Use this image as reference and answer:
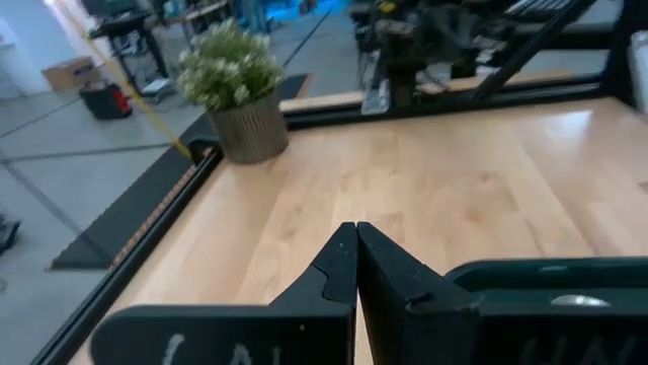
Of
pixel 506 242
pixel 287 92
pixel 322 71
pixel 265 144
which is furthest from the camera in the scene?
pixel 322 71

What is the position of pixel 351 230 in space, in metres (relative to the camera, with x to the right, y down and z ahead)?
(0.008, 0.013, 0.098)

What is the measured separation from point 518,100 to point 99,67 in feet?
19.995

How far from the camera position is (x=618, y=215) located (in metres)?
0.360

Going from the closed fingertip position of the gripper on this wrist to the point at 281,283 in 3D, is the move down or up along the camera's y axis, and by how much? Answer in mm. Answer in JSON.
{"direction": "down", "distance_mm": 93}

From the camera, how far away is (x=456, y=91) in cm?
65.2

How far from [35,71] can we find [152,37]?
8.489 feet

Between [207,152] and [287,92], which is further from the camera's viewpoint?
[287,92]

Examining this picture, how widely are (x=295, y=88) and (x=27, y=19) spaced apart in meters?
4.446

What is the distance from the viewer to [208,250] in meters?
0.442

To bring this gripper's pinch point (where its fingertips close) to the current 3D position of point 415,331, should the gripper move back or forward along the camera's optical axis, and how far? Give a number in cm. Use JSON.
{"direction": "back", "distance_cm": 5.4}

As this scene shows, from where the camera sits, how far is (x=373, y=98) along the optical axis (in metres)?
0.698

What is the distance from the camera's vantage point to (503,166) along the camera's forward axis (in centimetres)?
46.9

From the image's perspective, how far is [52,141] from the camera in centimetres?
366.9

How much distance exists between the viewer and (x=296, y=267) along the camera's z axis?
1.277 feet

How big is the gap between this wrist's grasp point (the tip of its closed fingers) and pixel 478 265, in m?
0.257

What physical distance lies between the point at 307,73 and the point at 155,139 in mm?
1757

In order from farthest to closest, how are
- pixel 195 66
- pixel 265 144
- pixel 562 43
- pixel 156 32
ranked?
pixel 156 32, pixel 562 43, pixel 265 144, pixel 195 66

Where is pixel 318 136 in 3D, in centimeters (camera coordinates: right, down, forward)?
(-1.7, -9.9, 65.9)

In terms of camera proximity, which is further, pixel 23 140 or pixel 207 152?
pixel 23 140

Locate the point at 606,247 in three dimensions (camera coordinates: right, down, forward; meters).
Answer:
(0.285, 0.063, 0.330)

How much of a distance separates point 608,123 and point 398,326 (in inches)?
24.70

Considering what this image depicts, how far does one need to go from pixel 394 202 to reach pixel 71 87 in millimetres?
6463

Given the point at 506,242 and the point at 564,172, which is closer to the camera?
the point at 506,242

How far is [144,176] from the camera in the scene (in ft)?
8.193

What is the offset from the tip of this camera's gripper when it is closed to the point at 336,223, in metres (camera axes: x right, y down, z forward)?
(0.003, 0.031, 0.329)

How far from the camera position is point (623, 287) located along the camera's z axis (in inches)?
11.44
